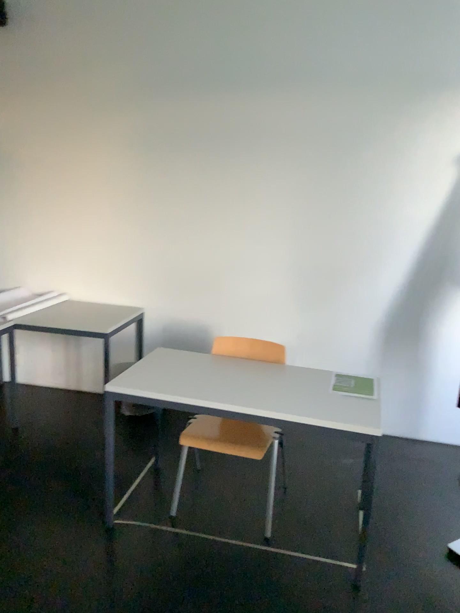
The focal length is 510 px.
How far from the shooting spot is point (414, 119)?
121 inches

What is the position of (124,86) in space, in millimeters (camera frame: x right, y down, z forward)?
(-701, -1434, 3420)

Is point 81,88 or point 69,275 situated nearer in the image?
point 81,88

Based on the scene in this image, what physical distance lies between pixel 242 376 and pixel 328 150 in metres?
1.60

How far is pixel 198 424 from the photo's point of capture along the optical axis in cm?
253

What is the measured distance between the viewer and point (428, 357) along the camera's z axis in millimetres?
3322

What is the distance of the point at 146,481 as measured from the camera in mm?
2811

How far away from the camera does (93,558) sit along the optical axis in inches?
88.0

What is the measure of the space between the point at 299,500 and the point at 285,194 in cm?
187

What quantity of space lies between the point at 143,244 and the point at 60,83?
1.24m

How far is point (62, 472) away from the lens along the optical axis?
2869 millimetres

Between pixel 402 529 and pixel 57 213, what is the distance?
9.87ft

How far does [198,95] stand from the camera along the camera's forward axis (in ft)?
10.9

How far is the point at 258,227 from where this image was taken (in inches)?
135

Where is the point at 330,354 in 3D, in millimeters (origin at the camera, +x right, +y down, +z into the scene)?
(696, 375, 3492)

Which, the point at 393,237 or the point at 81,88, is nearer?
the point at 393,237

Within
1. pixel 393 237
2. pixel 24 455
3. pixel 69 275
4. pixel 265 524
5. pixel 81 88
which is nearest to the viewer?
pixel 265 524

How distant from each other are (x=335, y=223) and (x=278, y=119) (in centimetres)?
75

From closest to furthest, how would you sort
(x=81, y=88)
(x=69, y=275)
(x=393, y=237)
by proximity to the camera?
(x=393, y=237)
(x=81, y=88)
(x=69, y=275)

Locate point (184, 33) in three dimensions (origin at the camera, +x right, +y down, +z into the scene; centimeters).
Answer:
(-29, -171, 327)

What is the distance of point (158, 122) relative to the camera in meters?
3.42

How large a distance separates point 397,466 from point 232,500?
1.10 metres

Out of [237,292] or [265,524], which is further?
[237,292]
